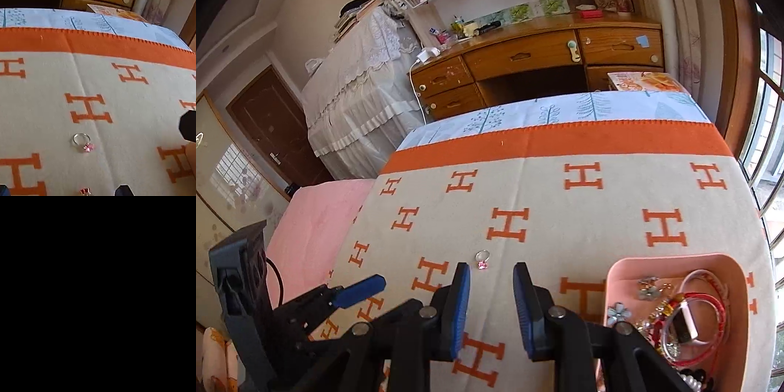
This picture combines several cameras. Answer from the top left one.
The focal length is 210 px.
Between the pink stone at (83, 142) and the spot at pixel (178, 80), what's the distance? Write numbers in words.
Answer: nine inches
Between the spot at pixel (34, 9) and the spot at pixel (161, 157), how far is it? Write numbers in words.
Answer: fifteen inches
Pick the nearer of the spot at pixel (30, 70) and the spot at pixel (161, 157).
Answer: the spot at pixel (161, 157)
